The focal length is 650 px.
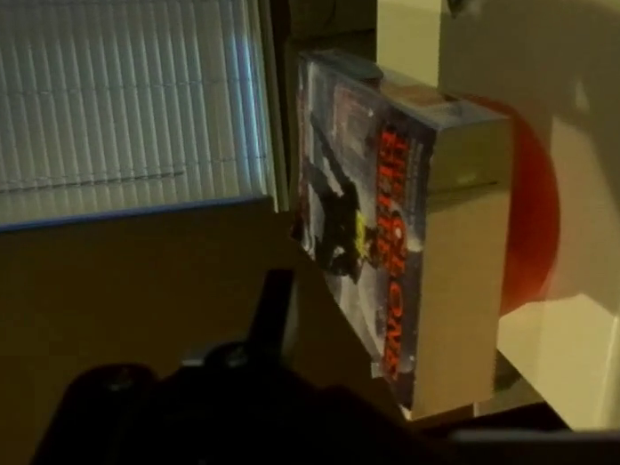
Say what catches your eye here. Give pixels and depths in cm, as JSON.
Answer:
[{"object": "book", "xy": [406, 234], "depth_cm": 21.8}]

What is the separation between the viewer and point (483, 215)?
0.206 metres

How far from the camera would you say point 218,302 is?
2.567 m

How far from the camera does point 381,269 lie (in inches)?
9.69

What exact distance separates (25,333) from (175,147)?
850 millimetres

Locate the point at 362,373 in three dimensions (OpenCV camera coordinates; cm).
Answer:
(21.6, 57.6, 267.0)

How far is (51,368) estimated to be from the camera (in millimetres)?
2459

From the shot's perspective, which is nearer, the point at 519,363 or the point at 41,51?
the point at 519,363

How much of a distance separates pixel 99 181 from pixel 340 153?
2233 millimetres

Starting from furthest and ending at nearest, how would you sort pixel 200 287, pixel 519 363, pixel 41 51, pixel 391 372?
pixel 200 287, pixel 41 51, pixel 519 363, pixel 391 372

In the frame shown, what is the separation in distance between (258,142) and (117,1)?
2.260 ft

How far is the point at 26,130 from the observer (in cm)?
228.7

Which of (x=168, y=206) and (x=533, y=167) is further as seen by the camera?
(x=168, y=206)

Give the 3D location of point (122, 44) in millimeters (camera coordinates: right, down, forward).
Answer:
(-655, -659, 2314)

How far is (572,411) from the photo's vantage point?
0.274 metres

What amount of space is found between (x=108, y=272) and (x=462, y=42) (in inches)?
89.55

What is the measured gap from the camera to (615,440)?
3.73 inches

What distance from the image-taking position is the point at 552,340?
0.279 m
